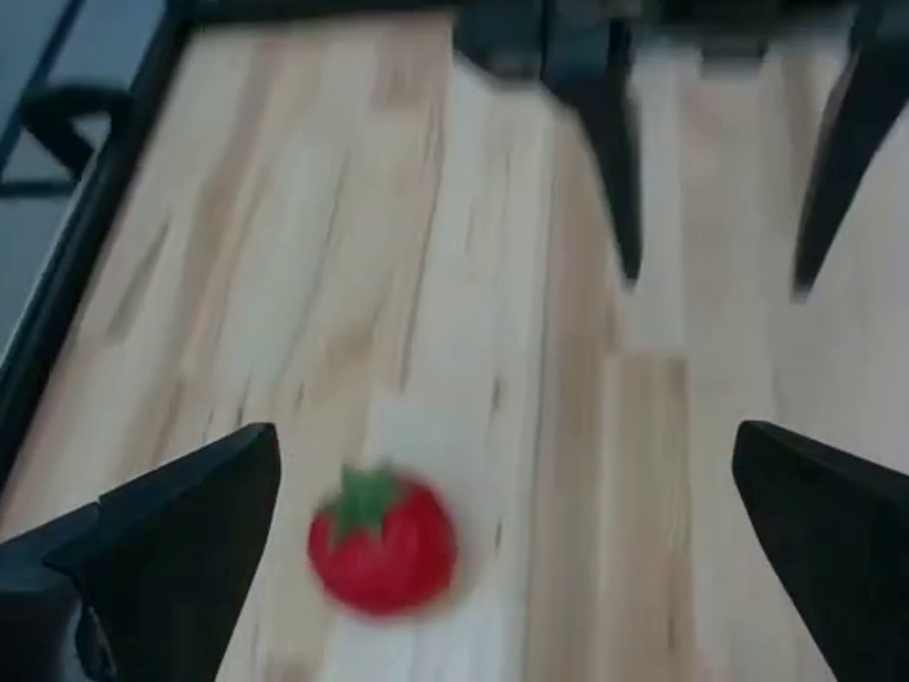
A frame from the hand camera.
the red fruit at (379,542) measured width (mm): 66
